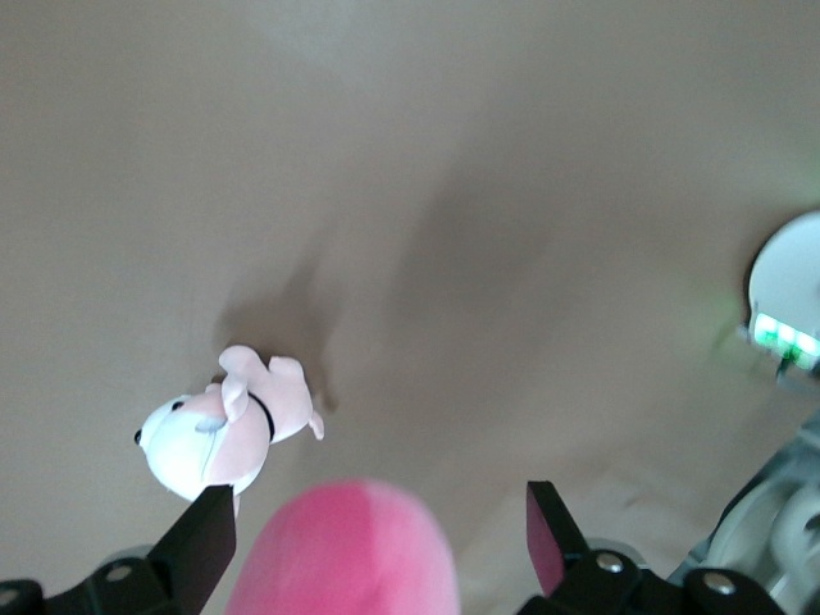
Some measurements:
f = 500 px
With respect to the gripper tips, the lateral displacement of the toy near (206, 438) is 7 in to the left.
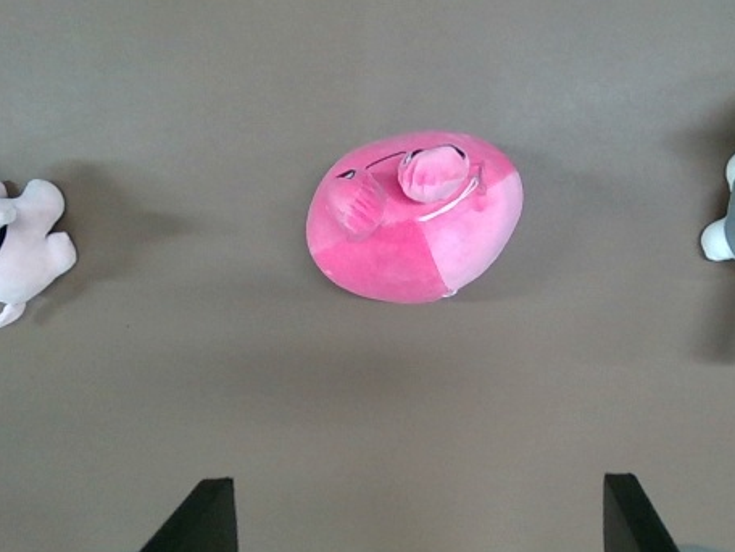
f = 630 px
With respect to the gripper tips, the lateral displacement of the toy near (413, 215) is 1 in to the left.
